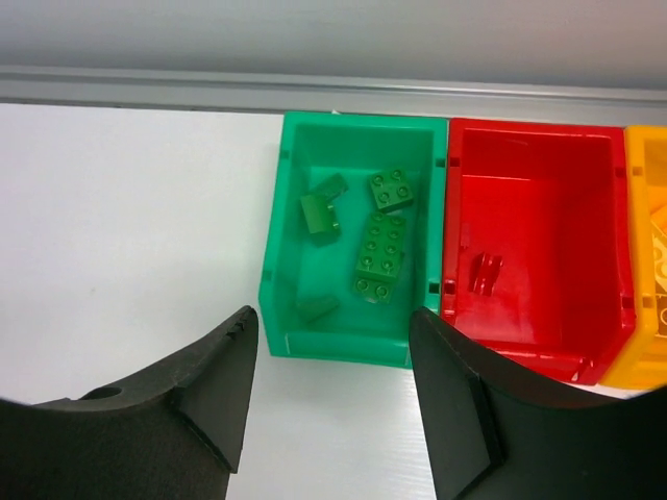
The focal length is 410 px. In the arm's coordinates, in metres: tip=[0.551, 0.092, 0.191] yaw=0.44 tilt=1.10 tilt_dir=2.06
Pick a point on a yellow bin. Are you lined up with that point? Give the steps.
Yellow bin: pixel (640, 365)
Where the gripper would land if lowered vertically: (355, 338)
Error right in the picture ≈ 0.194 m
Error up in the picture ≈ -0.023 m
Picture right, in the arm's axes = (cos(yaw), sin(yaw)) = (cos(0.44), sin(0.44)) = (0.905, 0.426)
Picture up, in the arm's axes = (-sin(yaw), cos(yaw)) = (-0.426, 0.905)
Move = error right * picture right + error up * picture up = 0.194 * (0.905, 0.426) + (-0.023) * (-0.426, 0.905) = (0.185, 0.062) m
New position = tip + move = (0.551, 0.092) + (0.185, 0.062) = (0.736, 0.154) m
Length of the move = sqrt(0.185^2 + 0.062^2) = 0.195 m
Lined up (within 0.02 m)? 0.195 >= 0.02, so no
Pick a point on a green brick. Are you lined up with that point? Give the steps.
Green brick: pixel (392, 192)
Where the gripper would land if lowered vertically: (355, 338)
Error right in the picture ≈ 0.033 m
Error up in the picture ≈ 0.120 m
Picture right, in the arm's axes = (cos(yaw), sin(yaw)) = (cos(0.44), sin(0.44)) = (0.905, 0.426)
Picture up, in the arm's axes = (-sin(yaw), cos(yaw)) = (-0.426, 0.905)
Move = error right * picture right + error up * picture up = 0.033 * (0.905, 0.426) + 0.120 * (-0.426, 0.905) = (-0.021, 0.123) m
New position = tip + move = (0.551, 0.092) + (-0.021, 0.123) = (0.530, 0.215) m
Length of the move = sqrt((-0.021)^2 + 0.123^2) = 0.125 m
Lined up (within 0.02 m)? 0.125 >= 0.02, so no
